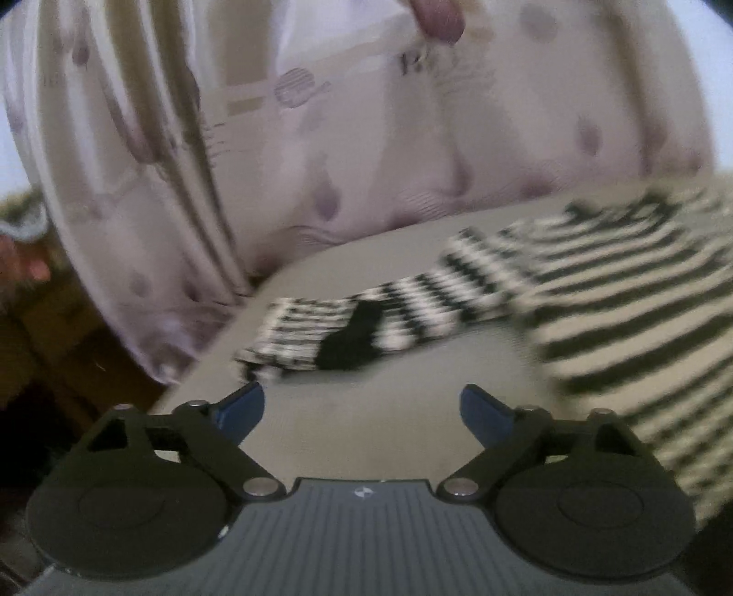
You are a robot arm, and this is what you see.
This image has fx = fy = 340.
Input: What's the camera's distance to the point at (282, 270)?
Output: I'd estimate 60.9 centimeters.
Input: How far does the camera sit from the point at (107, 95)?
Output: It's about 40.9 centimeters away.
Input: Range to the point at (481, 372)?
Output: I'd say 24.6 centimeters.
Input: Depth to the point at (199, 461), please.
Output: Approximately 6.5 centimeters.
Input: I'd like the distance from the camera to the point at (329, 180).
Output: Approximately 54.6 centimeters.
